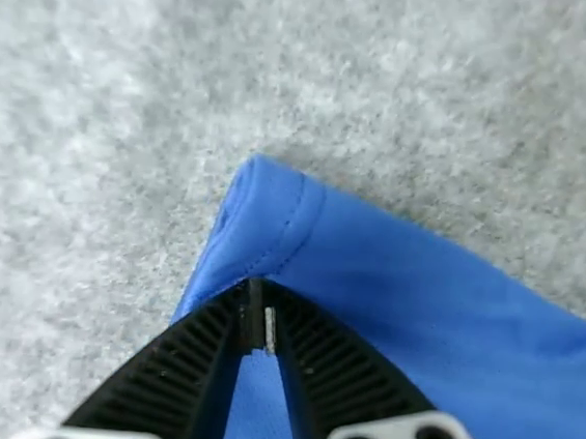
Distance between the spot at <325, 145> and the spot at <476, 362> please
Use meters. My estimate is 0.07m.
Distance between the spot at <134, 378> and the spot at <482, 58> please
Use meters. My estimate is 0.10m.
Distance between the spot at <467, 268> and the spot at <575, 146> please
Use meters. My estimate is 0.04m.
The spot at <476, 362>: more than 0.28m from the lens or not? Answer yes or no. No
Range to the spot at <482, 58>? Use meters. Around 0.11m.
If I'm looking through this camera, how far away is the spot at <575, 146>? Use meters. That's 0.11m.
